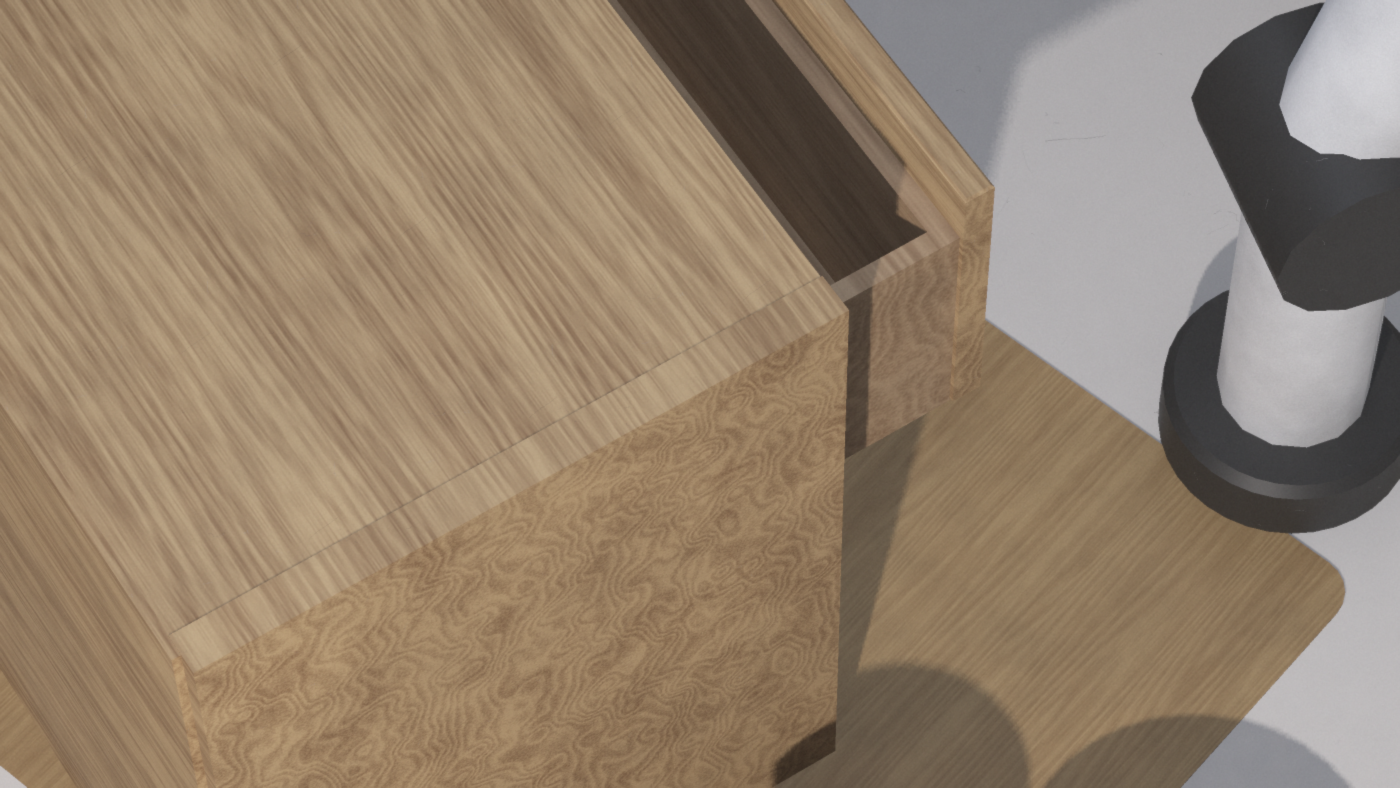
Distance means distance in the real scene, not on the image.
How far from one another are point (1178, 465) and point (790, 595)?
0.794ft

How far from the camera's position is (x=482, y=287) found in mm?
1696

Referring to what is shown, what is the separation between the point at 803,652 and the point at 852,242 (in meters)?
0.16

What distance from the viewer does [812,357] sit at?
1701 mm

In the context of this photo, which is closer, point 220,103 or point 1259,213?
point 220,103

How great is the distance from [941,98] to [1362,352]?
0.832 ft

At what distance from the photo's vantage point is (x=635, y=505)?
1.71 metres

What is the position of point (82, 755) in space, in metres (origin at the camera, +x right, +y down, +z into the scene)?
(-0.229, 0.134, 1.904)

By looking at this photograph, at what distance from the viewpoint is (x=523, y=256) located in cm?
170.2

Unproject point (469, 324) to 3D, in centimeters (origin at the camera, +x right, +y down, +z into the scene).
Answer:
(-7.6, -2.3, 168.9)

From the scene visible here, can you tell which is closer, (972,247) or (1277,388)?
(972,247)

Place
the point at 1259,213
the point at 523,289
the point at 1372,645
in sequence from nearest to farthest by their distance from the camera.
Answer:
the point at 523,289 < the point at 1259,213 < the point at 1372,645

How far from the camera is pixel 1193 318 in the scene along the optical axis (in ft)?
6.64

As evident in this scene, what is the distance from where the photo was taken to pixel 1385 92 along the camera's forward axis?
70.74 inches

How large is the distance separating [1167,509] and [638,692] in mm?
290

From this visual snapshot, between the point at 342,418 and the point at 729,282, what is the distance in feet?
0.45

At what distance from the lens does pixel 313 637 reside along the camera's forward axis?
1651 millimetres

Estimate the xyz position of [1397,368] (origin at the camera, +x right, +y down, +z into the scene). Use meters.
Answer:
(0.273, -0.010, 2.010)

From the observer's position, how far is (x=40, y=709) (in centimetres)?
194.3

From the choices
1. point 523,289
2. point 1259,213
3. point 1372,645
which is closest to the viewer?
point 523,289

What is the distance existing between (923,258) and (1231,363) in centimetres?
25.8

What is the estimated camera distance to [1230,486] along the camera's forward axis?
199.0 cm

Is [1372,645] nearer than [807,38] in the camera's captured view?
No
